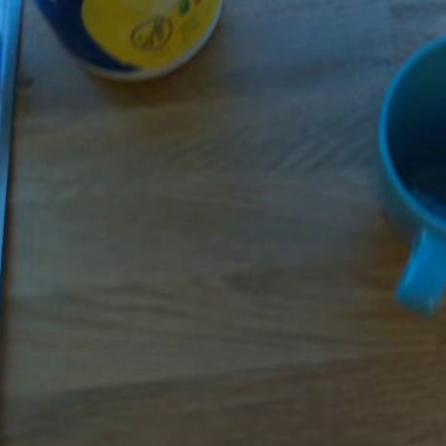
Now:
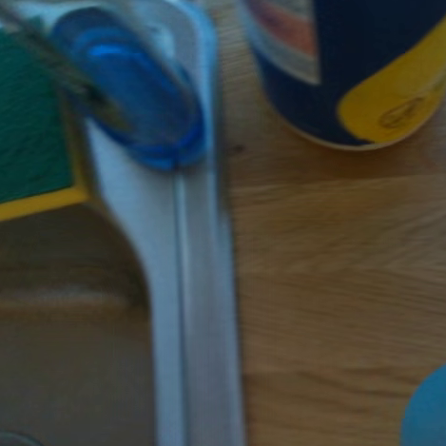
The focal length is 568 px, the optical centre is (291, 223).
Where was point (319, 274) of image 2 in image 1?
[86, 200]
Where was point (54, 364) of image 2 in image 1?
out of view
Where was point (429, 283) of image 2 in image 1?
[184, 204]
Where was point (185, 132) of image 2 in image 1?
out of view
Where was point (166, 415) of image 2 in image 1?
out of view
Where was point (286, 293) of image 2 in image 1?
[54, 218]
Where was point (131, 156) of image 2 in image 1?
out of view
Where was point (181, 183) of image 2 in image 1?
out of view
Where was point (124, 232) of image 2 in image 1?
out of view
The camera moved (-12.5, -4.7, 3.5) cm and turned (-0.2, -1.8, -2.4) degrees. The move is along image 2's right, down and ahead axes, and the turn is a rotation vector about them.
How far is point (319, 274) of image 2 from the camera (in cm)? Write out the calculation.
Match in image 1: (86, 200)
Lens distortion: small
Corrected for the turn = (86, 200) rotated by (0.2, 1.8, 2.4) degrees = (107, 190)
Parallax in x = 107 - 319 = -212 px
Pixels from centre = 107 - 291 = -184 px
Depth = (focal length · move right - pixels from centre · move ahead) / parallax = (568 · (-12.5) - (-184) · 3.5) / (-212) = (-7100 - (-644)) / (-212) = -6456 / (-212) = 30.5 cm
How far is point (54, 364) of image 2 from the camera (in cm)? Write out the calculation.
Match in image 1: out of view, so can't triangulate
Estimated depth ≈ 30.1 cm
